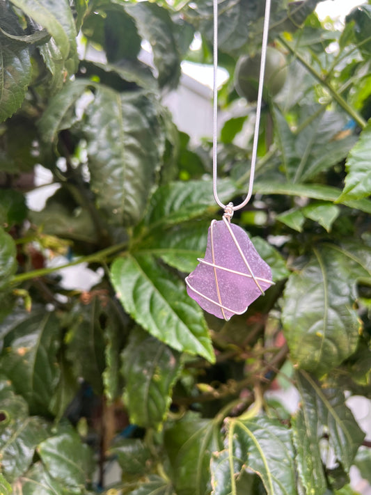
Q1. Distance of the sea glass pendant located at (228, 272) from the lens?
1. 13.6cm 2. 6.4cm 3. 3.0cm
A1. 1

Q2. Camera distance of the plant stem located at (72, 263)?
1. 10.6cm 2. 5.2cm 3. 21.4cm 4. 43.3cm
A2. 3

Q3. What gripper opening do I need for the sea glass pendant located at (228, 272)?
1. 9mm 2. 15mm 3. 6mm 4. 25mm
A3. 4

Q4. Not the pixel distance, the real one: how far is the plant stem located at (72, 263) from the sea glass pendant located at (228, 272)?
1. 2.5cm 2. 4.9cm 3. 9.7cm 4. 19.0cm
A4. 3

